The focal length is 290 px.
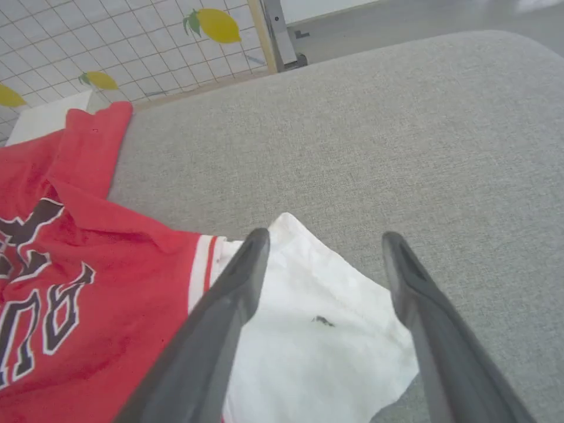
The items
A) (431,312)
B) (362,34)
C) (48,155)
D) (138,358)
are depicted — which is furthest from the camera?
(362,34)

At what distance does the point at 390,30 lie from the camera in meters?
0.84

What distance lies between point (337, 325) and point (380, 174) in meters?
0.11

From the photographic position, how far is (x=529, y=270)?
164mm

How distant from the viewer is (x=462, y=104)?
0.23 meters

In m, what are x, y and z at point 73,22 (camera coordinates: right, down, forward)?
(-0.449, -0.409, 0.651)

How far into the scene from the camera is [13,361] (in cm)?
18.4

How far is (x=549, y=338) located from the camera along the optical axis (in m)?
0.15

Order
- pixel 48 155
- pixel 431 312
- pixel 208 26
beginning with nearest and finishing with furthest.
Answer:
pixel 431 312, pixel 48 155, pixel 208 26

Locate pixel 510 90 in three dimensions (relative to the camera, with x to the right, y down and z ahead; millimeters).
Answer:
(206, -110, 235)

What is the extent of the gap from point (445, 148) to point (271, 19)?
0.81 metres

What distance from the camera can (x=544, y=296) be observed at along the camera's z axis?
15.6cm

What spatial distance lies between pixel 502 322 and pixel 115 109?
40.1 cm

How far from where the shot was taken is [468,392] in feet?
0.17

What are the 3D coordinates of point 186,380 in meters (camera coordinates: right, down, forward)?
(-0.020, 0.035, 0.062)

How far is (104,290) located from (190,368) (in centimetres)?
16.9

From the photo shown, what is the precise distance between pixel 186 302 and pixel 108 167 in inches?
6.53

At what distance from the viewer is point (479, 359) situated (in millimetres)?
58

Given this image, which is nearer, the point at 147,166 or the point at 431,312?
the point at 431,312

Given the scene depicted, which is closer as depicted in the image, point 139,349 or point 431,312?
point 431,312

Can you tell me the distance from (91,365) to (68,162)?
190mm

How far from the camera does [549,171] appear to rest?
192 millimetres

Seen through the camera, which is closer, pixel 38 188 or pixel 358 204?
pixel 358 204
